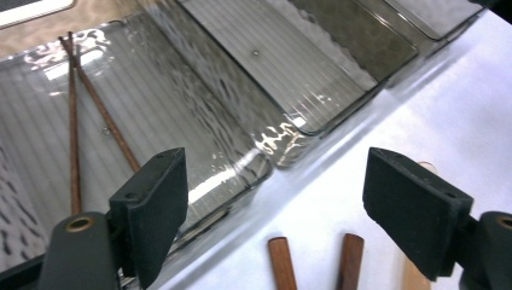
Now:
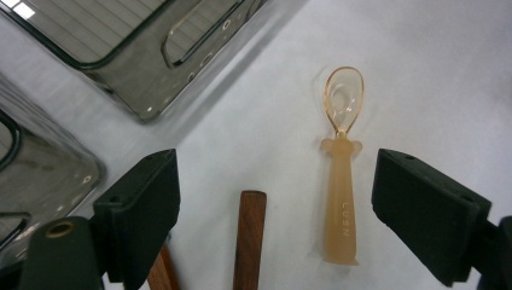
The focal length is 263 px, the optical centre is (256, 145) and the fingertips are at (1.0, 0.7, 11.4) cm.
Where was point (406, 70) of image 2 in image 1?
[464, 173]
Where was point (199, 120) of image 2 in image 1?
[318, 175]
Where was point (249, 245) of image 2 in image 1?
[351, 275]
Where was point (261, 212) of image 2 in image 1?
[360, 251]
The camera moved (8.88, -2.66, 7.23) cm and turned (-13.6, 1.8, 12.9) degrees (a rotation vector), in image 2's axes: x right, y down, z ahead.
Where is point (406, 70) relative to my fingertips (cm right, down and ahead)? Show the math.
Same point in image 1: (464, 173)
Lens distortion: small
Without the rotation = (464, 173) rotated by (13.6, -1.8, -12.9) degrees = (450, 64)
Disparity in x = 450 - 406 = 44 px
Pixels from centre = 450 - 256 = 194 px
Depth = (focal length * move right - pixels from centre * move ahead) / disparity = (263 * 8.88 - 194 * 7.23) / 44 = (2335.44 - 1402.62) / 44 = 932.82 / 44 = 21.2 cm
Right of the camera: about 12.3 cm
Down from the camera: about -6.0 cm
Offset = (right, down, depth) - fingertips = (12.3, -6.0, 21.2) - (1.0, 0.7, 11.4) = (11.3, -6.7, 9.8) cm
Would closing now pinch that exact spot? no
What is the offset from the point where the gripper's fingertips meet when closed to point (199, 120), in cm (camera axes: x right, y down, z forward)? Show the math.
Same point in image 1: (318, 175)
Lens distortion: small
Without the rotation = (318, 175) rotated by (13.6, -1.8, -12.9) degrees = (308, 99)
Disparity in x = 308 - 199 = 109 px
Pixels from centre = 308 - 256 = 52 px
Depth = (focal length * move right - pixels from centre * move ahead) / disparity = (263 * 8.88 - 52 * 7.23) / 109 = (2335.44 - 375.96) / 109 = 1959.48 / 109 = 18.0 cm
Right of the camera = (x - centre x) * depth / focal length = (199 - 256) * 18.0 / 263 = -3.9 cm
Down from the camera = (y - centre y) * depth / focal length = (120 - 145) * 18.0 / 263 = -1.7 cm
Offset = (right, down, depth) - fingertips = (-3.9, -1.7, 18.0) - (1.0, 0.7, 11.4) = (-4.9, -2.4, 6.6) cm
Would closing now pinch that exact spot? no
